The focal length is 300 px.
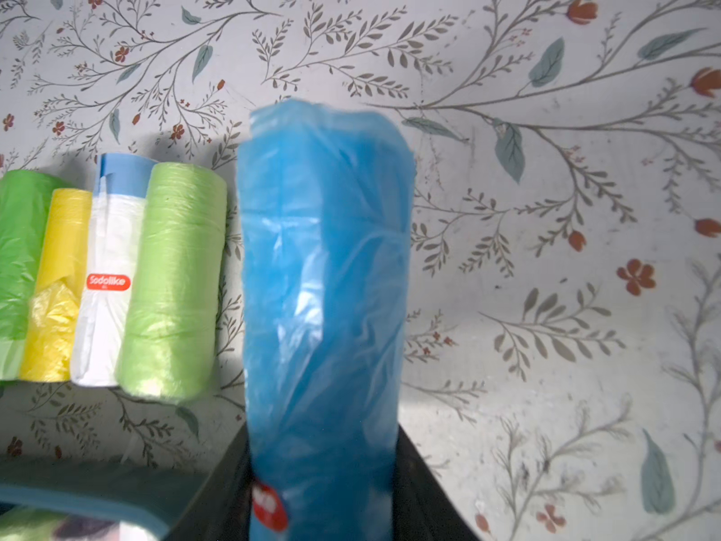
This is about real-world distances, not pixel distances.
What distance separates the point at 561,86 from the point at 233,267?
234 millimetres

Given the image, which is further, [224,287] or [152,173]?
[224,287]

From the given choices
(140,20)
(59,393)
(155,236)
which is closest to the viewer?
(155,236)

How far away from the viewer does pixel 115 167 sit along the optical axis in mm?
186

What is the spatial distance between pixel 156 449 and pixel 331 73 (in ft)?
0.926

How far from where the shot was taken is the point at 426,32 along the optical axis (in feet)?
0.692

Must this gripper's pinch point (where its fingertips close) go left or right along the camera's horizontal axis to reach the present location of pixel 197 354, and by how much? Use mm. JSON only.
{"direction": "left", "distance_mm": 89}

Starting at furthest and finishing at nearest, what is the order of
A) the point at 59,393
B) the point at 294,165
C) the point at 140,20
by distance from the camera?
1. the point at 140,20
2. the point at 59,393
3. the point at 294,165

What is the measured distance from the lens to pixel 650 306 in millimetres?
175

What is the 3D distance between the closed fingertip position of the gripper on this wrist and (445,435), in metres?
0.109

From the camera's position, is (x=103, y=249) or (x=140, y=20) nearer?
(x=103, y=249)

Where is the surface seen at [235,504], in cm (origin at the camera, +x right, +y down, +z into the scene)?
(-2.8, 4.8, 6.4)

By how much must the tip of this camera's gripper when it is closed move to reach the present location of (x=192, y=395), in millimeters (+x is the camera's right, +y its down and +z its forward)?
(-90, 21, 77)

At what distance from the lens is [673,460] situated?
0.166 meters

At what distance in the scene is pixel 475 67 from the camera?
8.01 inches

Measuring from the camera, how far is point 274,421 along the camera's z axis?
68 millimetres

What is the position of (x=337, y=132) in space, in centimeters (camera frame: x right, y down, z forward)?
(-0.5, -2.8, 6.6)

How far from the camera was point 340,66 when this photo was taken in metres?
0.217

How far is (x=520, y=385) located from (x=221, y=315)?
0.623ft

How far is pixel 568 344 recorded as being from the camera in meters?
0.178

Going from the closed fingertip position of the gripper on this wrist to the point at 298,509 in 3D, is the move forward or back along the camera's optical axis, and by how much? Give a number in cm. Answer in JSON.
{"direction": "back", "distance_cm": 2.7}

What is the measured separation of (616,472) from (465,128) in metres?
0.190

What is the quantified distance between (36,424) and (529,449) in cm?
35.7

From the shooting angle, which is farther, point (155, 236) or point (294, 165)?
point (155, 236)

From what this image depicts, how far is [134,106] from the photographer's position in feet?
0.795

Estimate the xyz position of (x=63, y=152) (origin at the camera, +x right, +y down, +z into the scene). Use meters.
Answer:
(-0.279, -0.103, 0.250)

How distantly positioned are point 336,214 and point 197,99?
0.243 m
